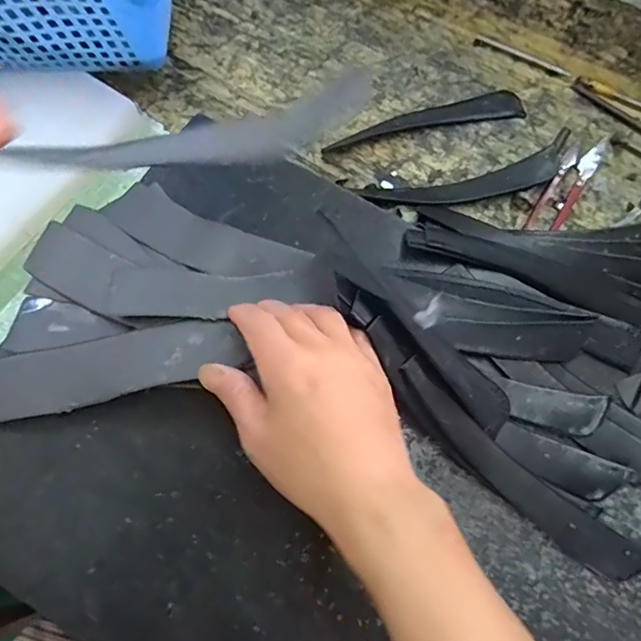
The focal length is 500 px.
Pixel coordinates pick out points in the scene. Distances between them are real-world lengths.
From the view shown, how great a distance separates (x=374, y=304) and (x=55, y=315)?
192 mm

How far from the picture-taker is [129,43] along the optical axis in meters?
0.34

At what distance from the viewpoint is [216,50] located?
41.5 cm

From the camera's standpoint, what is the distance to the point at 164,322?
0.945ft

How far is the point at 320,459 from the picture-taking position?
0.21 meters

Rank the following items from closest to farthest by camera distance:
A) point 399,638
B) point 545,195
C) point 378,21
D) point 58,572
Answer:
point 399,638 < point 58,572 < point 545,195 < point 378,21

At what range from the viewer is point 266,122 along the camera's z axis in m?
0.40

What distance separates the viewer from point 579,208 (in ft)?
1.23

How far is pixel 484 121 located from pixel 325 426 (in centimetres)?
30.0

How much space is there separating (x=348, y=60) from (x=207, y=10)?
0.427ft

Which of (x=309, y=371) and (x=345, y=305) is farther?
(x=345, y=305)

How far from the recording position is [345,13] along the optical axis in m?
0.43

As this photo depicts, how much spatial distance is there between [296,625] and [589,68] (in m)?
0.45

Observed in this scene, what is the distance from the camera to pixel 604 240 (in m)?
0.35

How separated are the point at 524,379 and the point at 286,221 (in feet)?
0.59

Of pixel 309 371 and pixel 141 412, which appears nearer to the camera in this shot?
pixel 309 371

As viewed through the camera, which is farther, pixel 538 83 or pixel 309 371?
pixel 538 83

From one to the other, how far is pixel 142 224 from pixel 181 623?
0.759 feet

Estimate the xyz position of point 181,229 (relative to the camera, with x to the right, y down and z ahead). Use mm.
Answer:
(-89, -58, 322)

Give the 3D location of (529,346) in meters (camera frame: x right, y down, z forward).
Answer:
(0.126, 0.016, 0.303)

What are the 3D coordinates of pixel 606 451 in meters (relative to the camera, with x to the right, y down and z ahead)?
(0.163, 0.075, 0.286)

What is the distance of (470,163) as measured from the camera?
0.39m

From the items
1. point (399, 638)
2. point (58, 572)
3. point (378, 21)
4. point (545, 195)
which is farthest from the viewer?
point (378, 21)
